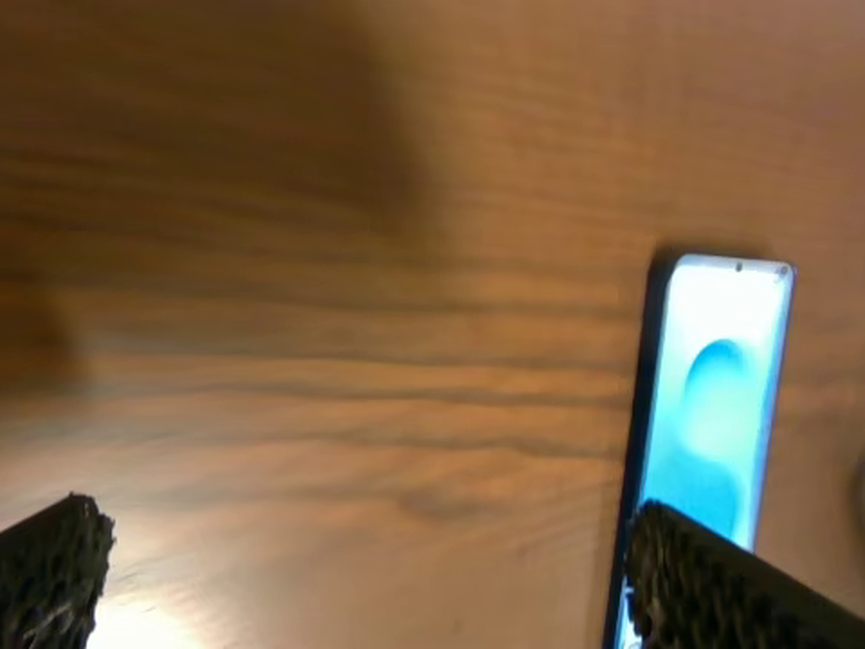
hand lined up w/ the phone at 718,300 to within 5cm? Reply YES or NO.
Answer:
NO
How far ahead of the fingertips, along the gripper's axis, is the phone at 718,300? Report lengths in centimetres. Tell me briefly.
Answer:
Something like 11.8cm.
